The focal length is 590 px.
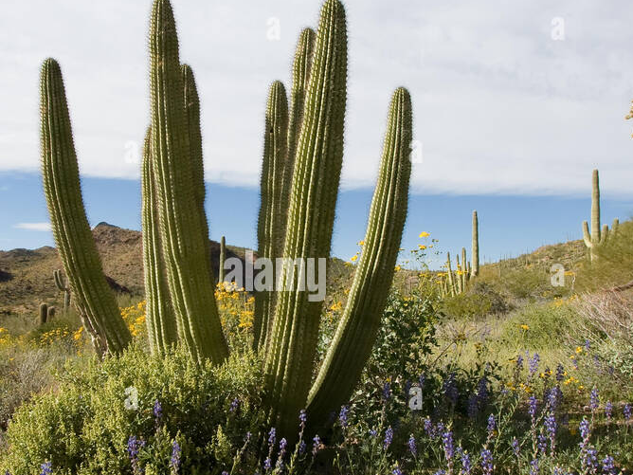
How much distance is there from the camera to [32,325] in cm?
1512

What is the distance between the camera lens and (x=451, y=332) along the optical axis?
29.4 feet

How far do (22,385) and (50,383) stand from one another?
339 mm

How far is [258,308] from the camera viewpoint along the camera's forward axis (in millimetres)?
4459

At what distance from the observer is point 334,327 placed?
502 centimetres

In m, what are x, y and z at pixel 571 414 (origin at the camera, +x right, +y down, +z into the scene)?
(2.05, 1.43, 4.78)

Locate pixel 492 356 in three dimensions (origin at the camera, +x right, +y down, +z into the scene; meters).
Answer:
(2.12, 1.47, 7.25)

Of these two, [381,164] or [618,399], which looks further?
[618,399]

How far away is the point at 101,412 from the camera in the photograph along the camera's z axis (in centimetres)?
325

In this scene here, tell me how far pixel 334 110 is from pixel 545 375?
9.72 ft

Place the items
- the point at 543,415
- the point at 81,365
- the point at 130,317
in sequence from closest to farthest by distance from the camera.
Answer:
the point at 543,415 → the point at 81,365 → the point at 130,317

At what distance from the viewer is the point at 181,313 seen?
411 centimetres

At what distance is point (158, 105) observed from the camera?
13.7ft

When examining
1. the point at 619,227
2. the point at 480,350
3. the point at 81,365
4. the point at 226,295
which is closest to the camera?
the point at 81,365

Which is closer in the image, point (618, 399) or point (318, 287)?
point (318, 287)

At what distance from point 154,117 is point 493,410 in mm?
3226

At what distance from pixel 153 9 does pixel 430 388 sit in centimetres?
346

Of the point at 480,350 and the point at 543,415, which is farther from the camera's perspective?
the point at 480,350

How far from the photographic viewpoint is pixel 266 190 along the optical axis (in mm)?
4817

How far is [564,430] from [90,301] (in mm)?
3642

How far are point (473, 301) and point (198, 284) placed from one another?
11.0 m

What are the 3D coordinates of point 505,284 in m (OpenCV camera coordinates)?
(5.70, 1.51, 18.47)

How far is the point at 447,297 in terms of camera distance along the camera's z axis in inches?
445
